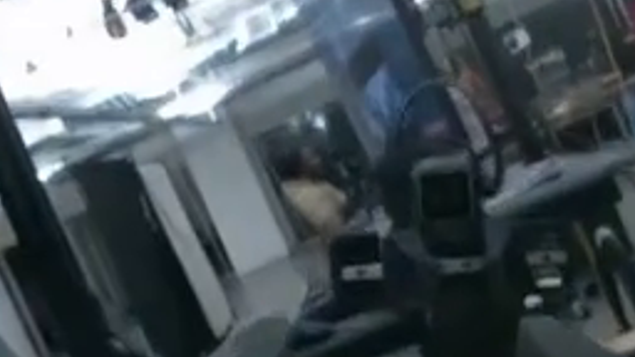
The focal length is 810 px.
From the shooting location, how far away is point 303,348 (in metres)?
1.24

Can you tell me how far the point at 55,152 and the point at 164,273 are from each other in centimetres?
96.6

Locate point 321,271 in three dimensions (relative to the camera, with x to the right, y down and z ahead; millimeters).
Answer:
(3, 74, 637)

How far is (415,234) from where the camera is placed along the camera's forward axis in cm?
64.4

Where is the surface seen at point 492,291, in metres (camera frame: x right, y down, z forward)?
(0.132, 0.085, 0.604)

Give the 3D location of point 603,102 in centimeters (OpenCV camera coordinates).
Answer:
(157.0, -41.2, 440.0)

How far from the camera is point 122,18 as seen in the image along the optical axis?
184.26 inches

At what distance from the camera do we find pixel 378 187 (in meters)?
0.71

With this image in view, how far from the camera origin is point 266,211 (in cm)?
476.7

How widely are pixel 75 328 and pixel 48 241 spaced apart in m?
0.09

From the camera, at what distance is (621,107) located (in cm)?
438.6

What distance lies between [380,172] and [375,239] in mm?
116

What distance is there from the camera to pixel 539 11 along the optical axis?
4.41 meters

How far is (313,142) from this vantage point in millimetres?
4611

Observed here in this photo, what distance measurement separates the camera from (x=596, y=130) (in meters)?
4.41
